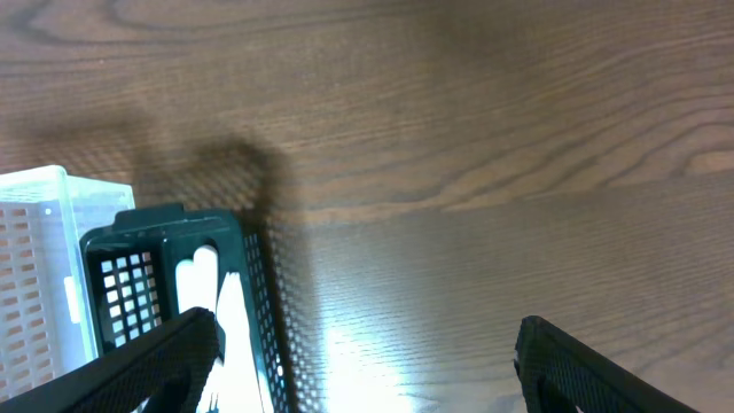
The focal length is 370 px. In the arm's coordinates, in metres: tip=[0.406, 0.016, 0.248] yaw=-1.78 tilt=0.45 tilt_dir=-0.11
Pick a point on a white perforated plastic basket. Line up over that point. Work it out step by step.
White perforated plastic basket: at (52, 299)
Where the gripper would land: (378, 246)
Error right in the image: about -0.323 m
Error up in the image: about -0.055 m
Image right, in the arm's axes = (cos(yaw), sin(yaw)) = (cos(-1.78), sin(-1.78)) = (-0.208, -0.978)
Image up, in the arm's axes = (-sin(yaw), cos(yaw)) = (0.978, -0.208)
Move = error right * image right + error up * image up = -0.323 * (-0.208, -0.978) + (-0.055) * (0.978, -0.208) = (0.013, 0.327) m
New position = tip + move = (0.406, 0.016) + (0.013, 0.327) = (0.419, 0.343) m
Distance to move = sqrt(0.013^2 + 0.327^2) = 0.327 m
Already lined up (within 0.02 m)? 0.327 >= 0.02, so no
